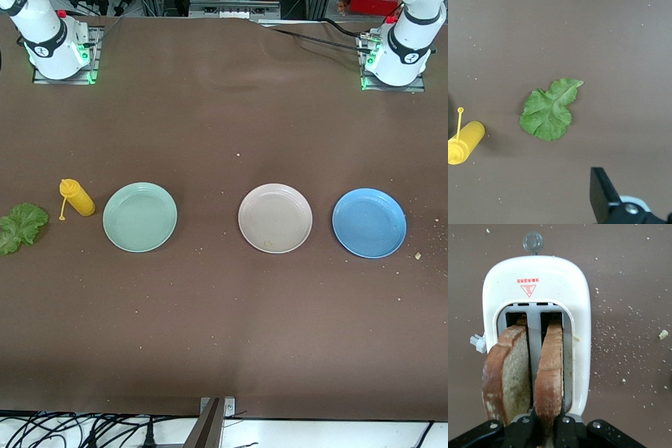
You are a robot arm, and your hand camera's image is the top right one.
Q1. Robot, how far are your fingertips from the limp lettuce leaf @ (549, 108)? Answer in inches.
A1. 16.1 in

